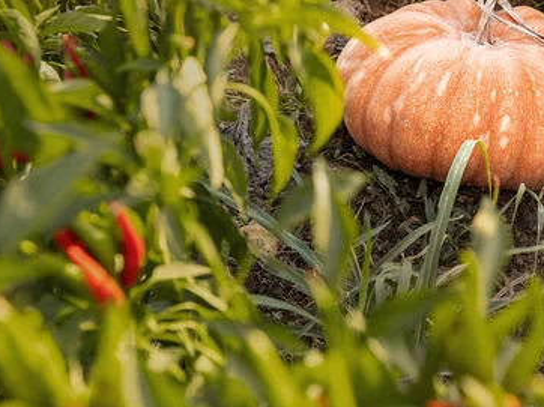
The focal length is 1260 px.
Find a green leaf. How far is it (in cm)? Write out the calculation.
Position in the image: (445, 214)
Edges: (421, 290), (469, 140)
Apparent size = √((469 − 421)² + (290 − 140)²) = 157 px
Actual size ≈ 15.3 cm
Depth = focal length × actual size ÷ apparent size = 1260 × 15.3 ÷ 157 = 122.8 cm
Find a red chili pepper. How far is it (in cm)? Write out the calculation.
Position in the image: (128, 245)
Edges: (120, 205), (136, 281)
Apparent size = √((136 − 120)² + (281 − 205)²) = 78 px
Actual size ≈ 5.4 cm
Depth = focal length × actual size ÷ apparent size = 1260 × 5.4 ÷ 78 = 87.2 cm
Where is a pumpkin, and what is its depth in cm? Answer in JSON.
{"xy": [472, 93], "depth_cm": 147.6}
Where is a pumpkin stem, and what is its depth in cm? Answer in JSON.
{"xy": [522, 26], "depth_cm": 151.9}
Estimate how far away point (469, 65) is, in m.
1.50
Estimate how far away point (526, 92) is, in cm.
148.3
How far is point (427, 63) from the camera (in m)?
1.51
